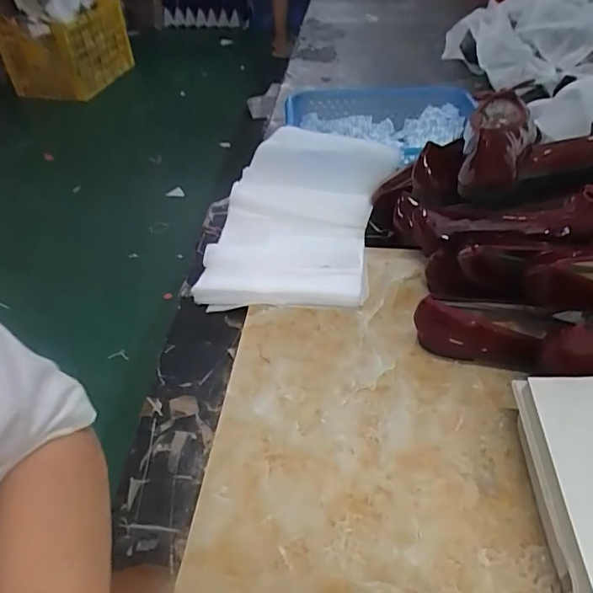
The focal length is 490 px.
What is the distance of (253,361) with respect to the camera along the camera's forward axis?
1.727ft

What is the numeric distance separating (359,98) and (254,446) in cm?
66.3

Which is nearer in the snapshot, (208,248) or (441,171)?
(441,171)

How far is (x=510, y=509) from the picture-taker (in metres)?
0.40

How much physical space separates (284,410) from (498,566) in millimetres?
217

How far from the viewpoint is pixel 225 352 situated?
55.4 centimetres

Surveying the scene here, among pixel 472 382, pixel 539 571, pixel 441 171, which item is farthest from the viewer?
pixel 441 171

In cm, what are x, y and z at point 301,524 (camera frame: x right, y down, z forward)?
(0.4, 18.4, 39.9)

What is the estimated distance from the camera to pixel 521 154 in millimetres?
521

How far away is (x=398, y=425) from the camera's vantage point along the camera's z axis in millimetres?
460

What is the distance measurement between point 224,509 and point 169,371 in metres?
0.17

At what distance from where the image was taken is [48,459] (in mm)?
295

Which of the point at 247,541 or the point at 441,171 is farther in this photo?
the point at 441,171

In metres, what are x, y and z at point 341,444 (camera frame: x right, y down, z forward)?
(0.041, 0.135, 0.451)

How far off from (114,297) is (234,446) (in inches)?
61.73

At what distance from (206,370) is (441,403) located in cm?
24.6

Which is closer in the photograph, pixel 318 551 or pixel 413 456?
pixel 318 551

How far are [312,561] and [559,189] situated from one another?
19.42 inches

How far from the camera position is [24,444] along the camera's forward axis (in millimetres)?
283

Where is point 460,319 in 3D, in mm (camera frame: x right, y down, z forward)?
(161, 23, 485)

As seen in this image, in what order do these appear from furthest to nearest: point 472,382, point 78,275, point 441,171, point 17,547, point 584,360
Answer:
point 78,275
point 441,171
point 472,382
point 584,360
point 17,547

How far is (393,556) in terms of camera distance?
0.38 metres

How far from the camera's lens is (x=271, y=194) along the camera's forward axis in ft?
2.34
